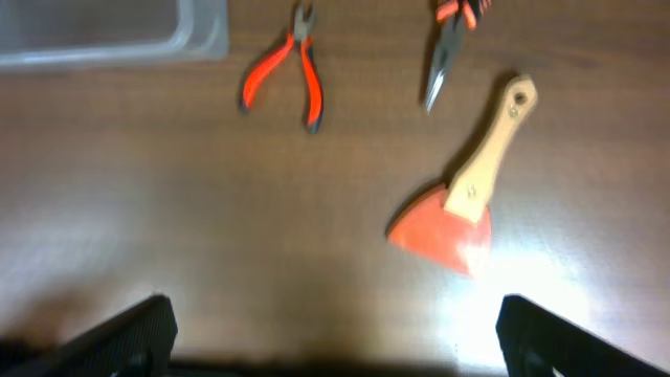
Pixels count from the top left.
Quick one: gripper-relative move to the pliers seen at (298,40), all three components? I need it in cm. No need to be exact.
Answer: Left 3 centimetres, up 6 centimetres, forward 26 centimetres
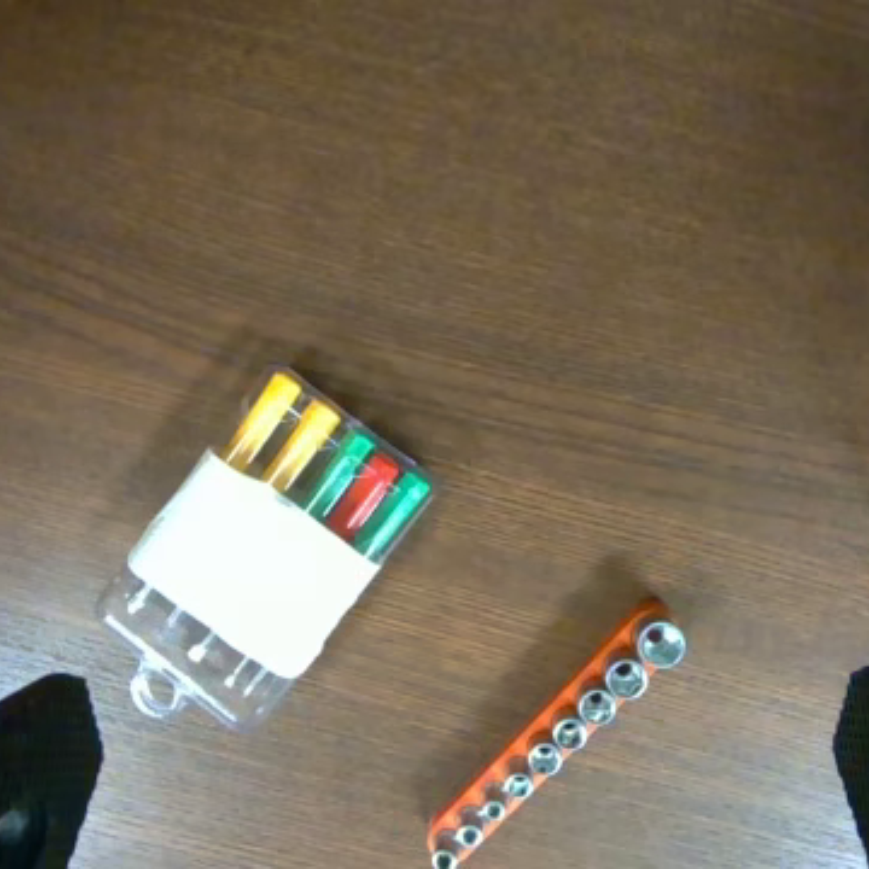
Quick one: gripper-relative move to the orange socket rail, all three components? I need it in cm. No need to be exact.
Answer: Left 0 centimetres, down 17 centimetres, forward 12 centimetres
